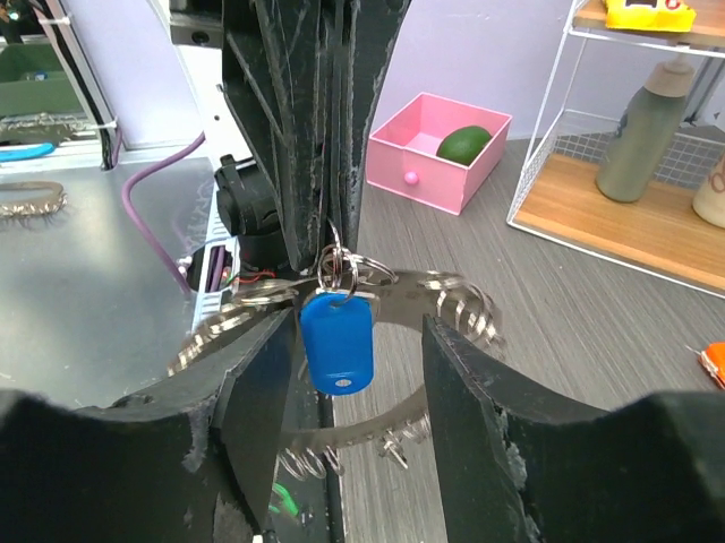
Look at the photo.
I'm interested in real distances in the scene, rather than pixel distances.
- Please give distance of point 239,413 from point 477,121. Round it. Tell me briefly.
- ~0.66 meters
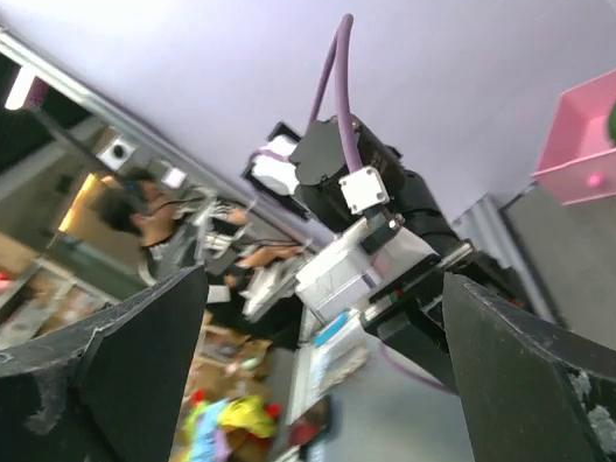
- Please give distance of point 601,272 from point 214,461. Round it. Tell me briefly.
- ~2.56 meters
